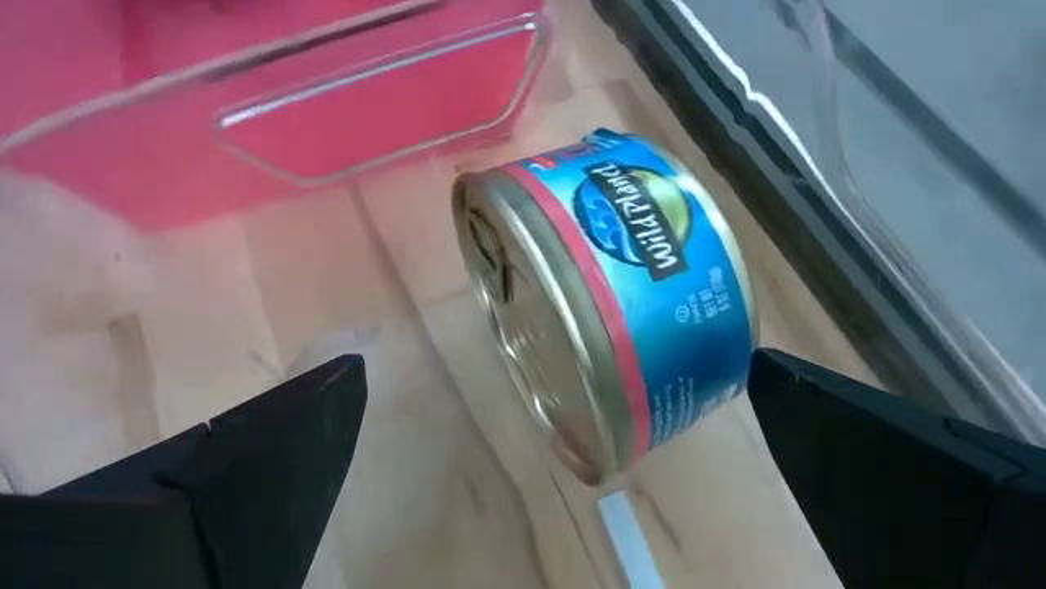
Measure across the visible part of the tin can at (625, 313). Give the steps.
Real size ≈ 6.6 cm
Opposite edges: (558, 150), (675, 434)
Apparent size = √((675 − 558)² + (434 − 150)²) = 307 px
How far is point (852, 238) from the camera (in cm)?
18.2
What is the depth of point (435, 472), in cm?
17.0
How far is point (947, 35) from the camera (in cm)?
24.1
